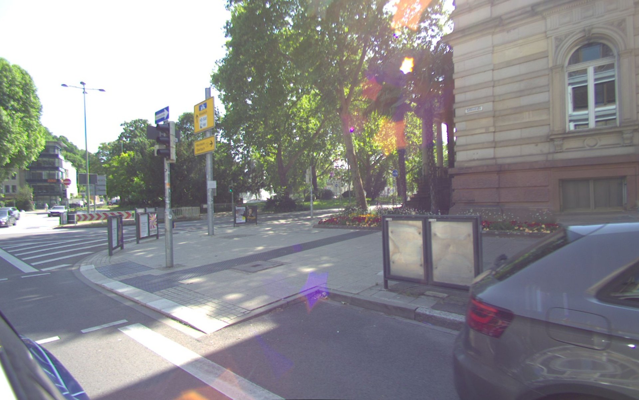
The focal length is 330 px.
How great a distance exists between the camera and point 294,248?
30.9 ft

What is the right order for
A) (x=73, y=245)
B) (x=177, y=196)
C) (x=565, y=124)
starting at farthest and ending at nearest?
(x=177, y=196) → (x=73, y=245) → (x=565, y=124)

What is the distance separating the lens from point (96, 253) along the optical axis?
10.9m

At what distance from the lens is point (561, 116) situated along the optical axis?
31.9 feet

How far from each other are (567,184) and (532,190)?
896mm

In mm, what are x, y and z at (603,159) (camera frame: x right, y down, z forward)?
(7848, -1050, 9025)

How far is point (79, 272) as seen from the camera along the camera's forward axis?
779 cm

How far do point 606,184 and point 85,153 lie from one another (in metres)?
37.0

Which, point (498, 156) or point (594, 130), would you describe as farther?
point (498, 156)

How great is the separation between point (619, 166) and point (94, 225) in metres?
33.3

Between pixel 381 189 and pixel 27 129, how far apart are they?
70.2 metres

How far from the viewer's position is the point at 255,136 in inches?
1372

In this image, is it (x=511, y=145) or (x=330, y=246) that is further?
(x=511, y=145)

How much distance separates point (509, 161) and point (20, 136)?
7991 cm

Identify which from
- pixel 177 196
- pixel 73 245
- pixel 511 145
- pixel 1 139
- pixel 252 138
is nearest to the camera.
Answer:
pixel 511 145

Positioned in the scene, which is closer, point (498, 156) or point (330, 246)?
point (330, 246)

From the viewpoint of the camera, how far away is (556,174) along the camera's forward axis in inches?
388

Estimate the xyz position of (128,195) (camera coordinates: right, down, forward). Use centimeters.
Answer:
(-3156, -60, 5626)

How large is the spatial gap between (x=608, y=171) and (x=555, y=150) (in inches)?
52.9

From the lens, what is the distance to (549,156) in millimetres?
9934

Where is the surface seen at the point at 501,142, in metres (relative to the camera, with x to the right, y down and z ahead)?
(6.10, -1.80, 10.86)

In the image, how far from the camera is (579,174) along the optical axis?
31.1ft

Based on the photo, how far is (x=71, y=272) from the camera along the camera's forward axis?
7.74 m
